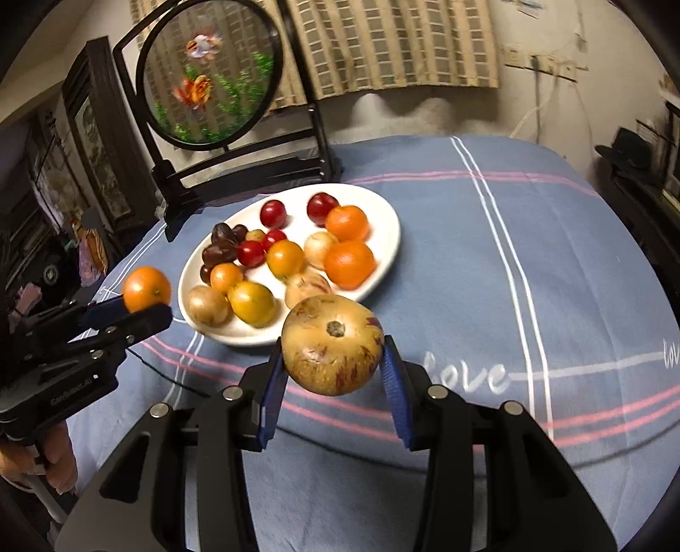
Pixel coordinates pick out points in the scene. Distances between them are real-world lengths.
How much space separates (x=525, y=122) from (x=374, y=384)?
3.449 feet

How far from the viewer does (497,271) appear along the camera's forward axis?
204mm

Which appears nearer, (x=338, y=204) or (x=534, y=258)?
(x=534, y=258)

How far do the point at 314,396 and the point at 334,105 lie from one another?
39.89 inches

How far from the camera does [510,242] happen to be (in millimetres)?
220

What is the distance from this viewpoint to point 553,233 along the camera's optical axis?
0.683 ft

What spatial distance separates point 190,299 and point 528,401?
0.289m

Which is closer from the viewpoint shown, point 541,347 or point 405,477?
point 405,477

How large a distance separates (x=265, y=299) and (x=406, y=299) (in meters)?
0.119

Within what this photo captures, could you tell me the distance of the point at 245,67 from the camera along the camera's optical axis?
0.282 m

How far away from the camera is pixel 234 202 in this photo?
473 millimetres

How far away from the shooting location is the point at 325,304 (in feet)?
0.362

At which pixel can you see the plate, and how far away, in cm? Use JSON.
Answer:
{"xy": [385, 217], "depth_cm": 26.9}

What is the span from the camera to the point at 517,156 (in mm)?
332

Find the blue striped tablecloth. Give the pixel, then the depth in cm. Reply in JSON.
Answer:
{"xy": [531, 255], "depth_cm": 20.1}

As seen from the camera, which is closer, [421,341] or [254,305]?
[421,341]

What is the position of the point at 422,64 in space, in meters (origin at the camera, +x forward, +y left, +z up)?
(0.623, -0.286, 0.714)

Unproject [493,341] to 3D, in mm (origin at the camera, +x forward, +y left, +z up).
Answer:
(167, -118, -48)

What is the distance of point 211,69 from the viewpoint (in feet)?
0.918
